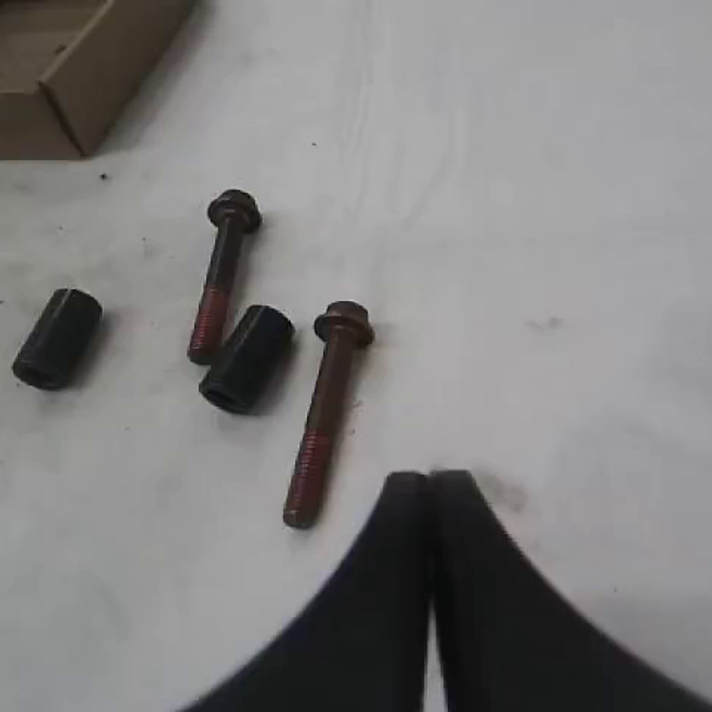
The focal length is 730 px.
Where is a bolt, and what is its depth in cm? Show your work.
Location: (343, 327)
Endpoints: (311, 525), (349, 302)
Size in pixels = √((349 − 311)² + (525 − 302)²) = 226 px
Real size ≈ 7.1 cm
Depth = focal length × real size ÷ size in pixels = 730 × 7.1 ÷ 226 = 22.9 cm
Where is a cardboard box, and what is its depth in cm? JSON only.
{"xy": [46, 73], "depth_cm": 30.5}
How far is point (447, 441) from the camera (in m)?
0.216
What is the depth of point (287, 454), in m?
0.221
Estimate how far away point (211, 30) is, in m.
0.383
